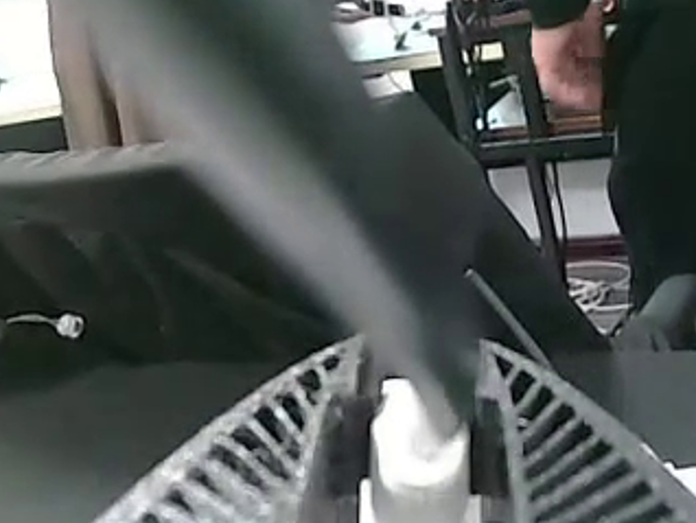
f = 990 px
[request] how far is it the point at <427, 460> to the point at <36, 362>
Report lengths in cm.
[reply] 76.4 centimetres
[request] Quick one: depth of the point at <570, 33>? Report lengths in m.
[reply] 0.801 metres
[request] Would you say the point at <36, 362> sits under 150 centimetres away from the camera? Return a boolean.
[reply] True
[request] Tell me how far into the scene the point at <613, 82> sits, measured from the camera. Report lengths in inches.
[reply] 33.4 inches
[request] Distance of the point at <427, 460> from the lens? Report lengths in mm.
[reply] 119 millimetres
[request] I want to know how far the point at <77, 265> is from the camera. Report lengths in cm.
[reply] 78.0 centimetres
